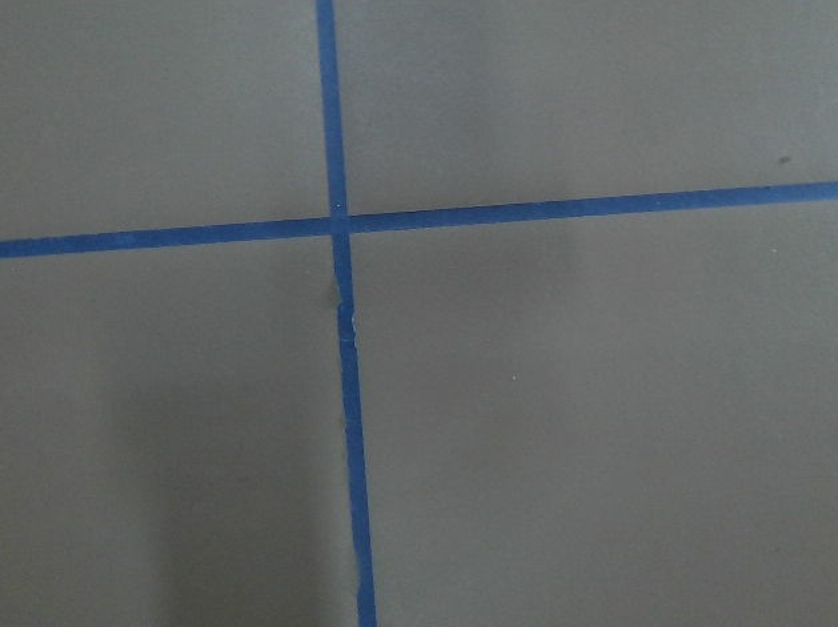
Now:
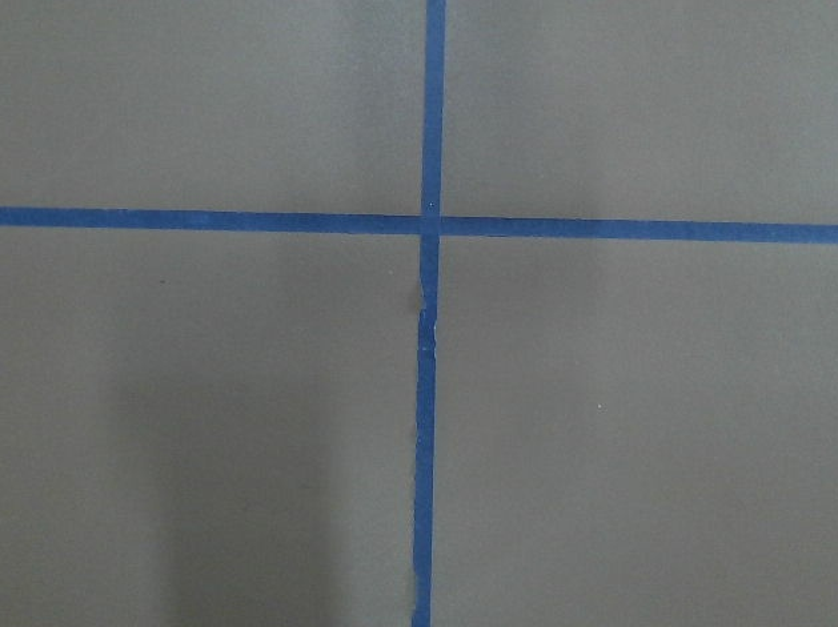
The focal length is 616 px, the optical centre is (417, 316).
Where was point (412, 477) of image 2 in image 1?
[344, 461]
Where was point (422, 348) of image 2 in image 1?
[343, 339]
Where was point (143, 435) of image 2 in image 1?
[88, 447]
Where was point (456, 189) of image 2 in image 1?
[360, 189]
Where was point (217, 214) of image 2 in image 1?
[141, 234]
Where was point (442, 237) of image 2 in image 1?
[352, 235]
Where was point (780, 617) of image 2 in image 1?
[706, 562]
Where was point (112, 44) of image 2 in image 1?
[31, 87]
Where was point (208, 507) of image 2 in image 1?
[155, 509]
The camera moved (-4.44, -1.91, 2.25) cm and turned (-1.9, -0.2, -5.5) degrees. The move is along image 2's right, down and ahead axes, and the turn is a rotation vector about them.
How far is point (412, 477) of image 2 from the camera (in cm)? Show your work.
Same point in image 1: (344, 461)
Lens distortion: small
Without the rotation = (344, 461) rotated by (1.9, 0.2, 5.5) degrees = (334, 432)
Parallax in x = 334 − 412 = -78 px
Pixels from centre = 334 − 417 = -83 px
Depth = (focal length × move right − pixels from centre × move ahead) ÷ parallax = (616 × (-4.44) − (-83) × 2.25) ÷ (-78) = (-2735.04 − (-186.75)) ÷ (-78) = -2548.29 ÷ (-78) = 32.7 cm
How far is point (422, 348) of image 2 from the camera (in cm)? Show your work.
Same point in image 1: (343, 339)
Lens distortion: small
Without the rotation = (343, 339) rotated by (1.9, 0.2, 5.5) degrees = (344, 312)
Parallax in x = 344 − 422 = -78 px
Pixels from centre = 344 − 417 = -73 px
Depth = (focal length × move right − pixels from centre × move ahead) ÷ parallax = (616 × (-4.44) − (-73) × 2.25) ÷ (-78) = (-2735.04 − (-164.25)) ÷ (-78) = -2570.79 ÷ (-78) = 33.0 cm
